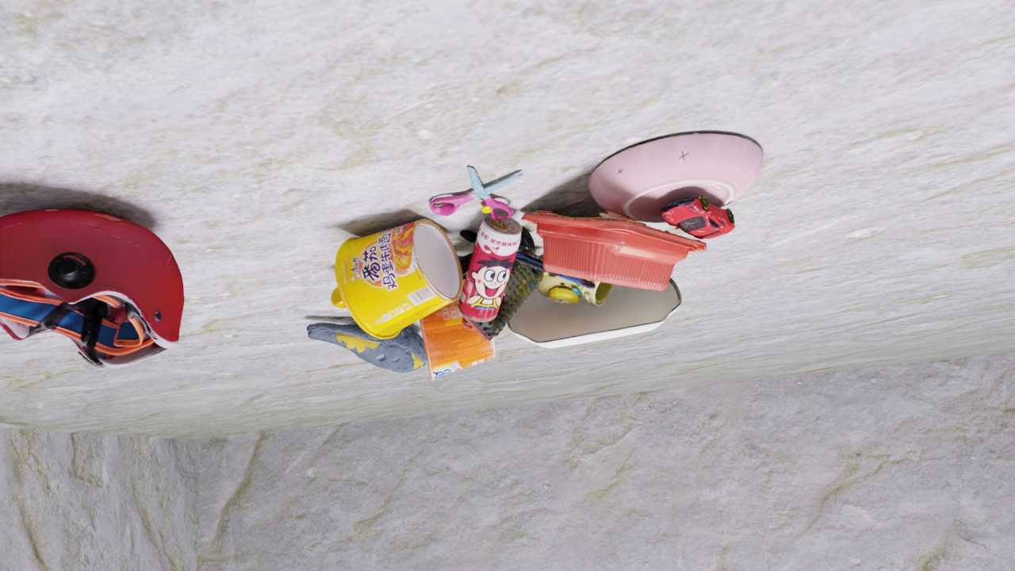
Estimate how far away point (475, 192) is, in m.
0.817
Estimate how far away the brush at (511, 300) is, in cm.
103.1
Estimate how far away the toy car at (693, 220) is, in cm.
81.4
